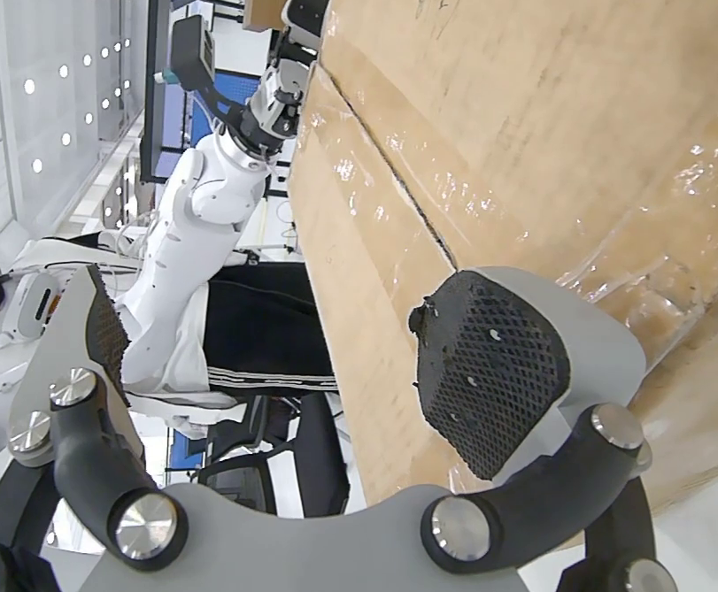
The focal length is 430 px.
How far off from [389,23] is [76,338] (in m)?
0.18

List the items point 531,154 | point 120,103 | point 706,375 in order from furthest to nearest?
point 120,103, point 531,154, point 706,375

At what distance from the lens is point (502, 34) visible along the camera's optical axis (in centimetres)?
11.7

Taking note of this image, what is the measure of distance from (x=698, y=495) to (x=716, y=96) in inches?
9.27

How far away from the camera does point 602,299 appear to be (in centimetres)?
9.0

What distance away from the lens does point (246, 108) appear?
422 millimetres

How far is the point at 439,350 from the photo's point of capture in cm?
10.4

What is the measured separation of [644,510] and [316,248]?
0.827 ft

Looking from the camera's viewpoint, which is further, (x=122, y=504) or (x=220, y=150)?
(x=220, y=150)

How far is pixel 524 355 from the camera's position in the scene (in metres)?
0.08

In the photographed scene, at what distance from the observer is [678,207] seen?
0.245ft

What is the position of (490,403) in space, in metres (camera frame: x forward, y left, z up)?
(0.092, -0.026, -0.022)

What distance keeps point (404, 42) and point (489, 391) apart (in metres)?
0.15

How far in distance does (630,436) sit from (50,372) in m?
0.11

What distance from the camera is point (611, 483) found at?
0.07 metres

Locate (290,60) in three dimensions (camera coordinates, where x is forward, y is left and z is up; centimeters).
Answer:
(40.0, 7.3, 23.6)

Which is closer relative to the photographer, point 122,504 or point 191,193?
point 122,504

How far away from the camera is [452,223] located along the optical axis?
0.493 ft

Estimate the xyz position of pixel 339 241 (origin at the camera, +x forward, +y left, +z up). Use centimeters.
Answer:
(26.5, 1.6, 3.4)

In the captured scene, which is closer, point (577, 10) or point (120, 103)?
point (577, 10)

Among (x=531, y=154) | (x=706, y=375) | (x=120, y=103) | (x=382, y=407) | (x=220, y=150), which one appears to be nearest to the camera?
(x=706, y=375)

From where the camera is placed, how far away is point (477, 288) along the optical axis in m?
0.09

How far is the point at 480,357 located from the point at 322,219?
220 mm
